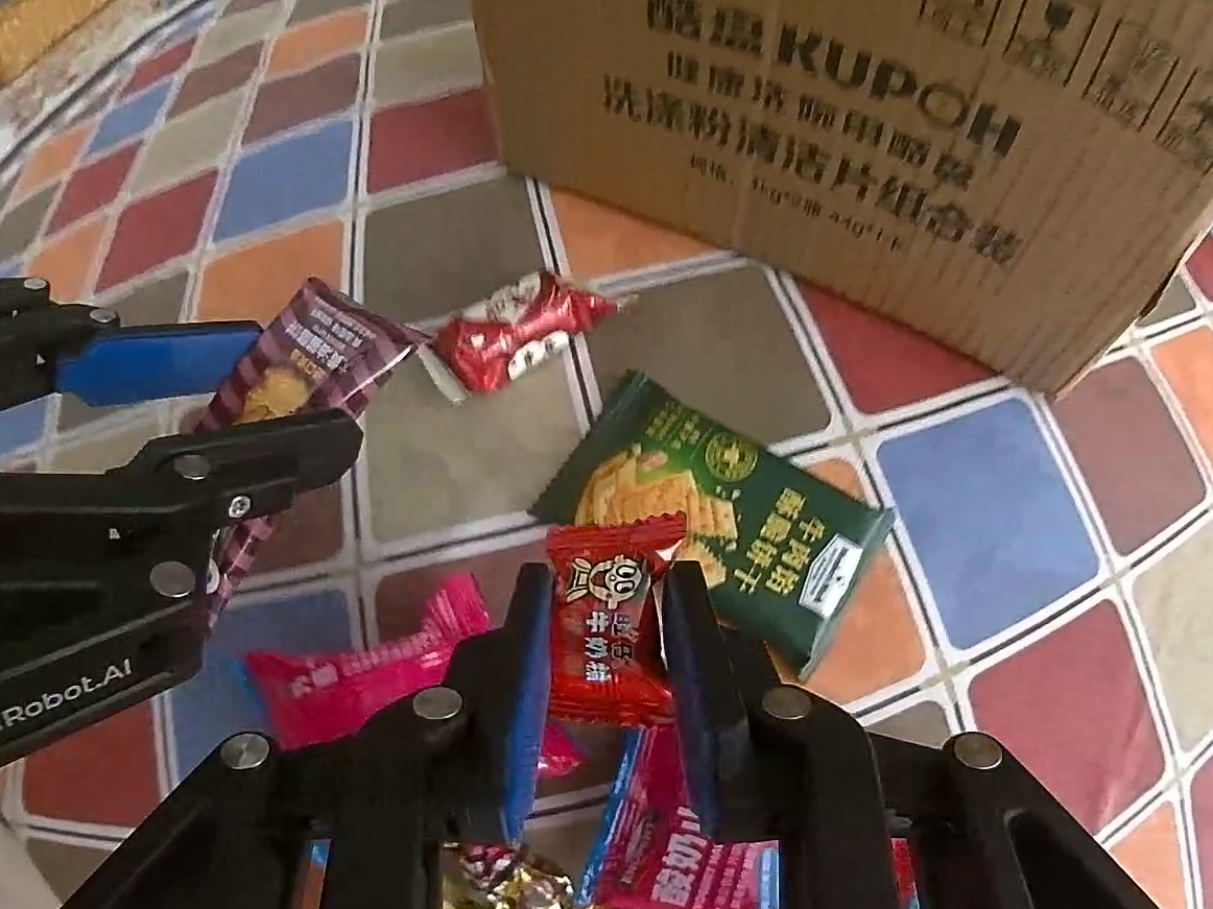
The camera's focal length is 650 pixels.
**If the picture were mirrored vertically, on which side of the pink packet at pixel [358, 679] would the green cracker packet at pixel [704, 504] show up, left or right?**
right

**Would 'it's to the right of the pink packet at pixel [358, 679]' be a correct hint for locating the green cracker packet at pixel [704, 504] in this photo?**
yes

**Comparing closeness to the camera, which of these claims is a mistake: the small red candy packet at pixel [610, 628] is nearer or the red-and-white packet at pixel [517, 340] is nearer?**
the red-and-white packet is nearer

